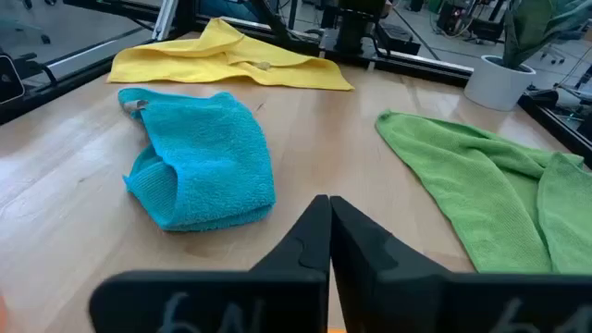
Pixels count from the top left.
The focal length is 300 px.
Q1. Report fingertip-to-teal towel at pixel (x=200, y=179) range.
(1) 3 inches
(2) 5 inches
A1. (2) 5 inches

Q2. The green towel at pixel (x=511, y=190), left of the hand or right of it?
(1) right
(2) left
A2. (1) right

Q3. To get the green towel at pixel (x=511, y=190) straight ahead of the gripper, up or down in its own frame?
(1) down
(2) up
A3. (1) down

